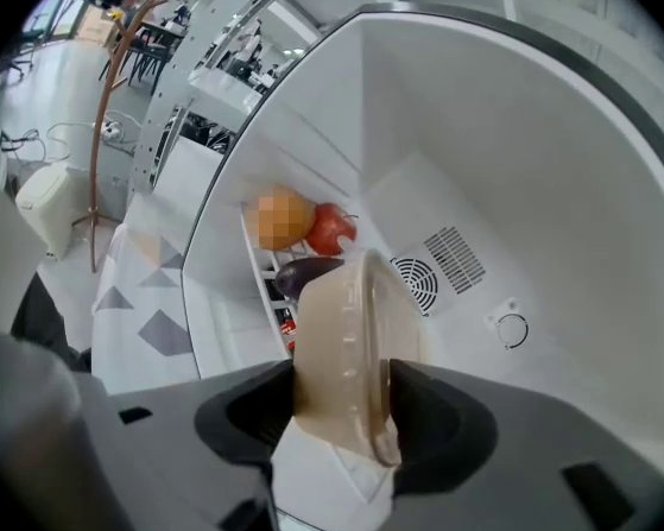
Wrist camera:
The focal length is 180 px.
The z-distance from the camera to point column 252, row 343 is 11.3 inches.
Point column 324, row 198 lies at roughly 10.7 inches from the camera.
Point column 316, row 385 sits 3.1 inches from the camera.
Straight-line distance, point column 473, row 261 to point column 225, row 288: 16.1 inches.
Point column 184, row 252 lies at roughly 9.9 inches from the camera.
